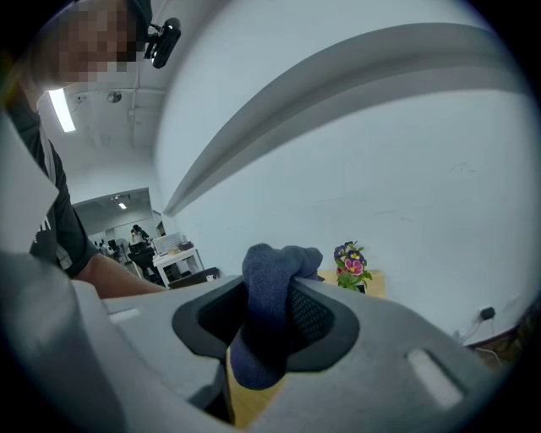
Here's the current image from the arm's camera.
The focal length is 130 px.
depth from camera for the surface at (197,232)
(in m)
1.373 m

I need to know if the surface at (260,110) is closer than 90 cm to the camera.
yes

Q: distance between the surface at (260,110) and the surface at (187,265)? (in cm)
282.6 cm

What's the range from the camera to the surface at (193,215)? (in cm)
130.6 cm

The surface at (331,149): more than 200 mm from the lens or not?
yes

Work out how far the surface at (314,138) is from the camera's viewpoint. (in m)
0.427 m

